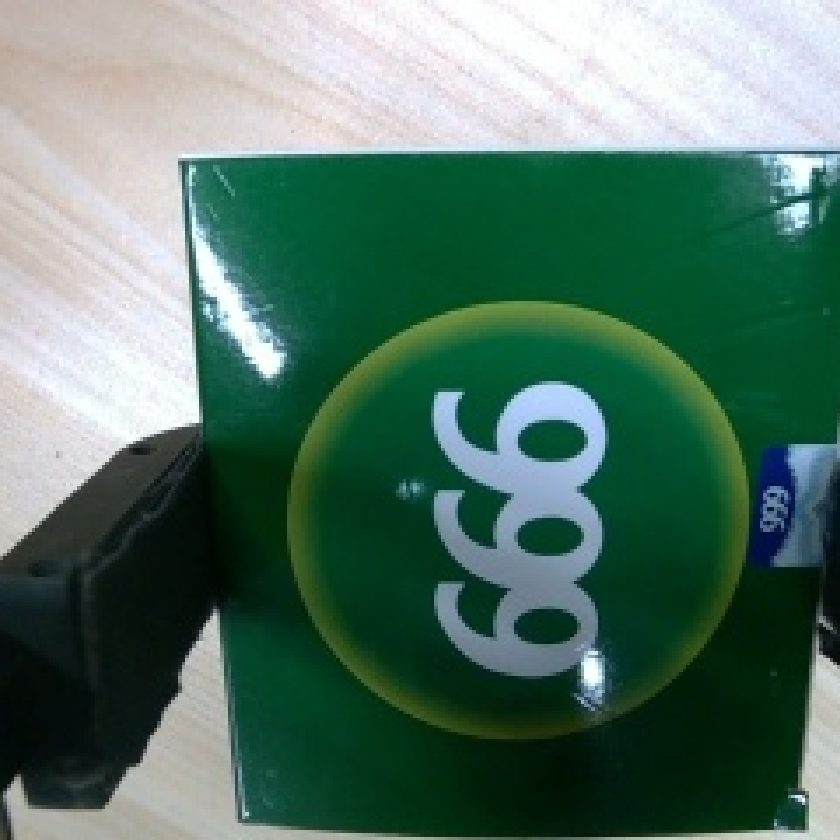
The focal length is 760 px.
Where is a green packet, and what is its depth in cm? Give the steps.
Pixel: (523, 337)
Edges: (211, 493), (820, 493)
Size in pixels = 820 - 211 = 609 px
Real size: about 6.9 cm
Depth = focal length * real size / size in pixels = 760 * 6.9 / 609 = 8.6 cm
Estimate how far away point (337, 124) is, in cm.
15.1
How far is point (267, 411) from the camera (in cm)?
8.5
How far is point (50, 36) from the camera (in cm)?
14.8
